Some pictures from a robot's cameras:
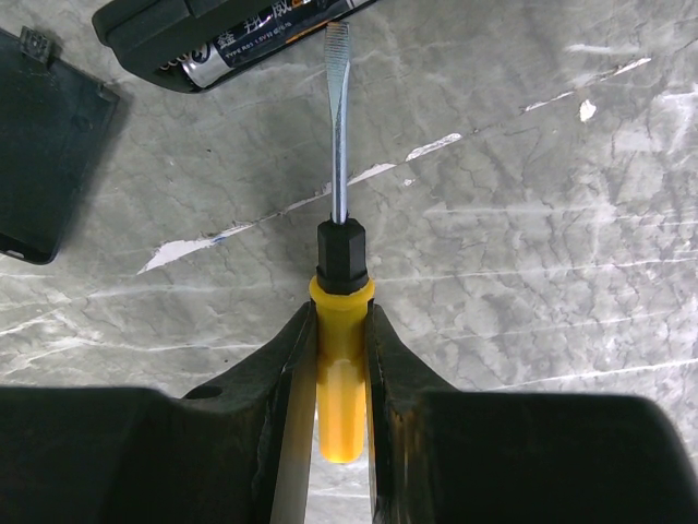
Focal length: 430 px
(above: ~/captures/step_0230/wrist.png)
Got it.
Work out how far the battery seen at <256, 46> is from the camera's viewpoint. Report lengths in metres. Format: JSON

{"result_m": 0.094}

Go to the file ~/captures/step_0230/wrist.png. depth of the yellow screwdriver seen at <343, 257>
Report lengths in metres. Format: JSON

{"result_m": 0.119}

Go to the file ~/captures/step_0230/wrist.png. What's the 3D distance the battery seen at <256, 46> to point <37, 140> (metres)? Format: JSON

{"result_m": 0.064}

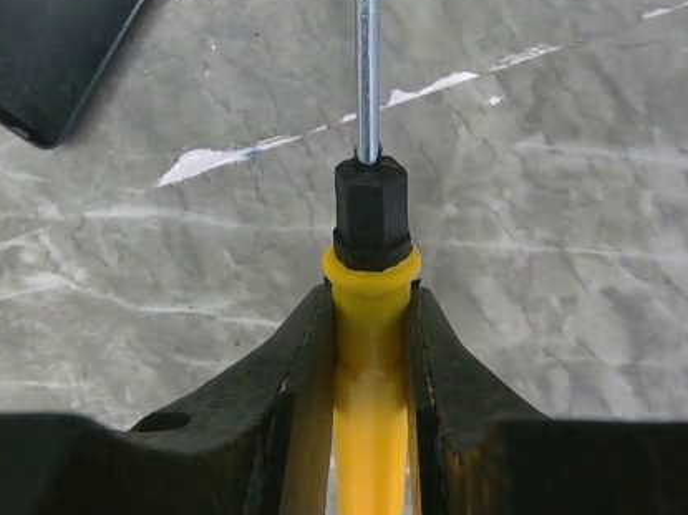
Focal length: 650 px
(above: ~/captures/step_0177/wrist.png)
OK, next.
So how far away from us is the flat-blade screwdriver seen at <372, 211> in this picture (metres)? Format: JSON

{"result_m": 0.116}

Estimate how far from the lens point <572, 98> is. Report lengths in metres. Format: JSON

{"result_m": 0.163}

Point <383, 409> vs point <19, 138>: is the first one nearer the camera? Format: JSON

{"result": true}

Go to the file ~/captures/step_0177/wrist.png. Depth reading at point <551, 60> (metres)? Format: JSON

{"result_m": 0.159}

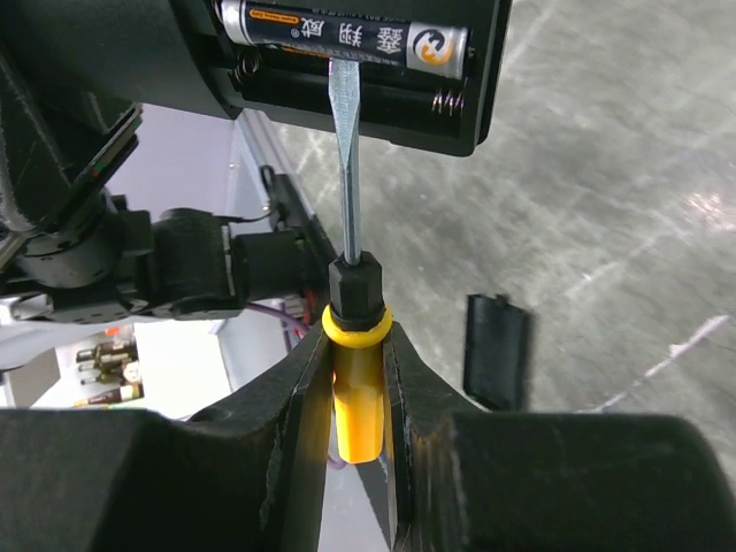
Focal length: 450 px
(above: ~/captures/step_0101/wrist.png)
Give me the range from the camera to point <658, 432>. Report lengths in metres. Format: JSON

{"result_m": 0.033}

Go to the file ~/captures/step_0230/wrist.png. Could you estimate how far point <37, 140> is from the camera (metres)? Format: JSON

{"result_m": 0.109}

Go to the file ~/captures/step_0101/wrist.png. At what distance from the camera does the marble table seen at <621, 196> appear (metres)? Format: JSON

{"result_m": 0.166}

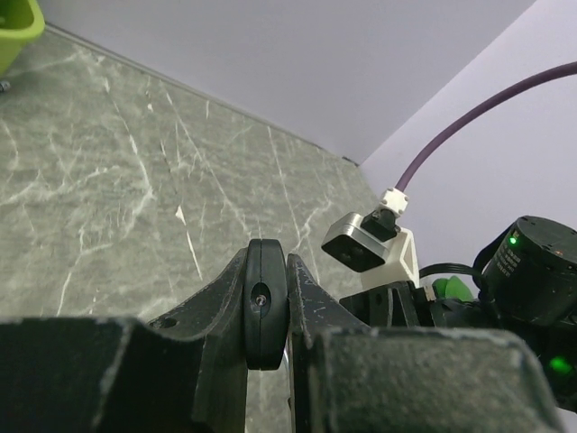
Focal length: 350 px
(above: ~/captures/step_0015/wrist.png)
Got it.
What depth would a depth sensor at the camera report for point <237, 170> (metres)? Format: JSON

{"result_m": 0.544}

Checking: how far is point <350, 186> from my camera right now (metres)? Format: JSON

{"result_m": 0.833}

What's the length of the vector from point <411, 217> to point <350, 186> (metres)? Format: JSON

{"result_m": 0.183}

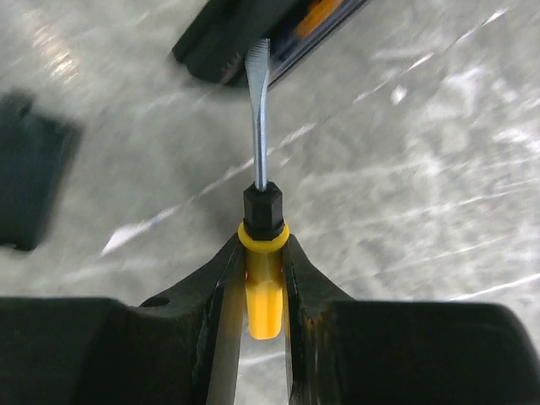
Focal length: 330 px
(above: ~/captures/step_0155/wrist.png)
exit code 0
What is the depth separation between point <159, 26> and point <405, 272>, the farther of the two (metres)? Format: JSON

{"result_m": 0.081}

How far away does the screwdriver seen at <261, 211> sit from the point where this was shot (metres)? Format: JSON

{"result_m": 0.114}

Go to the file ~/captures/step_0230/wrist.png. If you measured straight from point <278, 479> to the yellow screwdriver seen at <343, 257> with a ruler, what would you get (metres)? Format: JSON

{"result_m": 0.063}

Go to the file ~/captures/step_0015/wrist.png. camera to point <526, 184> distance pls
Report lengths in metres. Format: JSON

{"result_m": 0.719}

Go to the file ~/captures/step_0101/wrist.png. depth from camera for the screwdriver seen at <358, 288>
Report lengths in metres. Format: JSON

{"result_m": 0.112}

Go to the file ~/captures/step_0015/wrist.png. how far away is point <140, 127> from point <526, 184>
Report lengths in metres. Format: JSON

{"result_m": 0.732}

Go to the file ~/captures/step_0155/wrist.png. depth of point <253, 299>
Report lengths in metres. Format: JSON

{"result_m": 0.136}

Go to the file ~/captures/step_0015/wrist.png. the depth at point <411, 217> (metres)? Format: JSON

{"result_m": 0.879}

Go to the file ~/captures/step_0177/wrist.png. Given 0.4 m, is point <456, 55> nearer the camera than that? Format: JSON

{"result": true}

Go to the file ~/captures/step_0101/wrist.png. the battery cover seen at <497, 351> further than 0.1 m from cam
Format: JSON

{"result": true}

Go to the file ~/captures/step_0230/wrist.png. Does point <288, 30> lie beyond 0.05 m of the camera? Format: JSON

{"result": true}

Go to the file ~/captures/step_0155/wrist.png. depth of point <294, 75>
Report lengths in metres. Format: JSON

{"result_m": 0.137}

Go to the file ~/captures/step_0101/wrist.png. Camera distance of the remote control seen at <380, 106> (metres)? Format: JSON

{"result_m": 0.096}

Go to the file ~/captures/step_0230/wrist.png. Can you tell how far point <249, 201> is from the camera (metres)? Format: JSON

{"result_m": 0.133}

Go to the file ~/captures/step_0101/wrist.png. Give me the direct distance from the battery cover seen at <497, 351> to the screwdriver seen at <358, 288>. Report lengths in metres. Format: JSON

{"result_m": 0.138}

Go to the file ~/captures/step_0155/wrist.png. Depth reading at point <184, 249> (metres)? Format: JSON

{"result_m": 0.156}

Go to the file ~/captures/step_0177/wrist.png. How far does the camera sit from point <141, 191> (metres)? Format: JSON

{"result_m": 0.176}

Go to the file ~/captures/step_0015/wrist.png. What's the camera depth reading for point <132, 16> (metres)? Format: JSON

{"result_m": 0.522}

